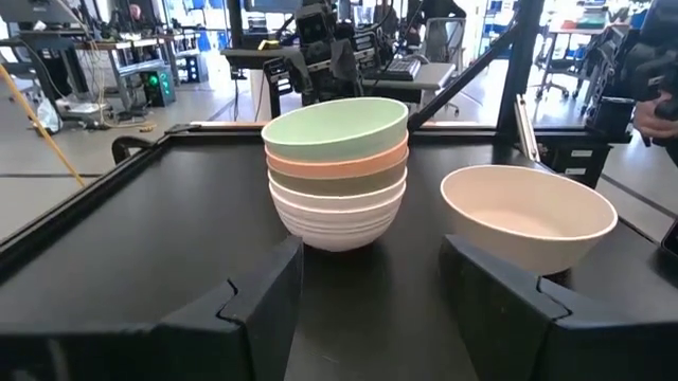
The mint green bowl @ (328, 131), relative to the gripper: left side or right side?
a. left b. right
a.
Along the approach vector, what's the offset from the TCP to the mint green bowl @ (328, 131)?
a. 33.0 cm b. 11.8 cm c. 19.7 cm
a.
